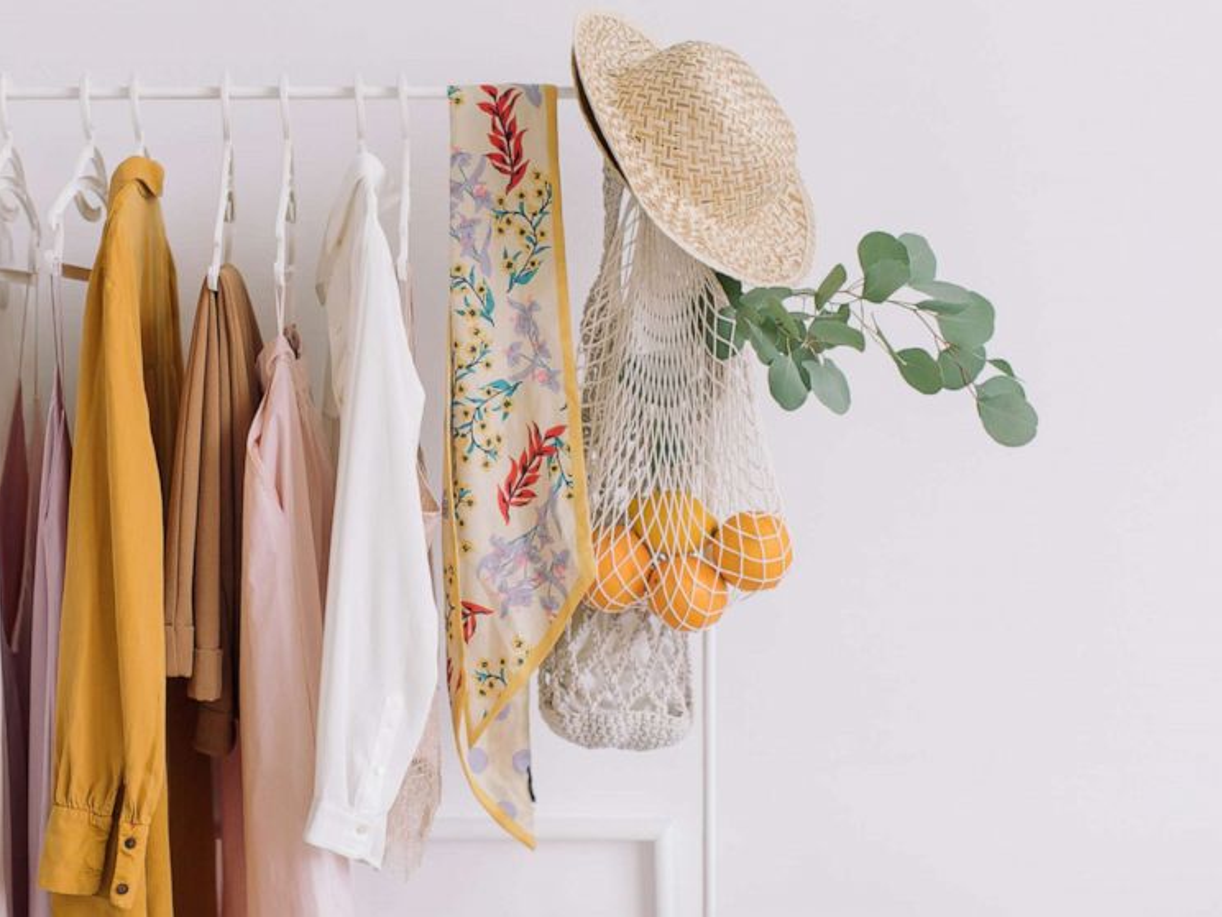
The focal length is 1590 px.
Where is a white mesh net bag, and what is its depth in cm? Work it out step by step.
Position in the image: (657, 488)
Edges: (618, 178), (643, 745)
Apparent span = sqrt((643 - 618)**2 + (745 - 178)**2) = 568 px
True span ~ 55.9 cm
Depth = focal length * true span / apparent span = 1590 * 55.9 / 568 = 156.5 cm
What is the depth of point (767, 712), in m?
1.926
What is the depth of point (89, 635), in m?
1.434
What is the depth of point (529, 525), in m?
1.530
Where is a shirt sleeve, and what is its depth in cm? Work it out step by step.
Position in the image: (375, 579)
Edges: (365, 860), (375, 219)
Apparent span = sqrt((375 - 365)**2 + (860 - 219)**2) = 641 px
True span ~ 57.8 cm
Depth = focal length * true span / apparent span = 1590 * 57.8 / 641 = 143.4 cm
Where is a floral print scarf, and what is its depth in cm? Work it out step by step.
Position in the image: (509, 434)
Edges: (509, 86), (509, 829)
Apparent span = 829 - 86 = 743 px
True span ~ 71.6 cm
Depth = focal length * true span / apparent span = 1590 * 71.6 / 743 = 153.2 cm
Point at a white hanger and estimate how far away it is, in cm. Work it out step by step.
Position in the image: (284, 209)
Edges: (281, 331), (284, 74)
Apparent span = sqrt((284 - 281)**2 + (331 - 74)**2) = 257 px
True span ~ 24.9 cm
Depth = focal length * true span / apparent span = 1590 * 24.9 / 257 = 154.1 cm
